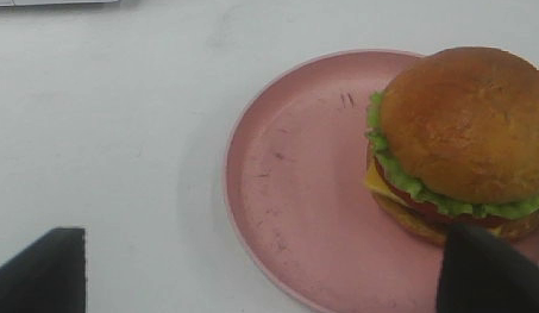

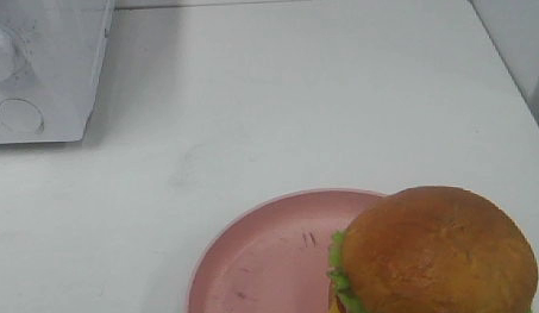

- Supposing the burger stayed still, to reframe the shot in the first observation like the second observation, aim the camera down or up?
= up
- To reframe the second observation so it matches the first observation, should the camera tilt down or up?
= down
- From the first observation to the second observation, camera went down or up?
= up
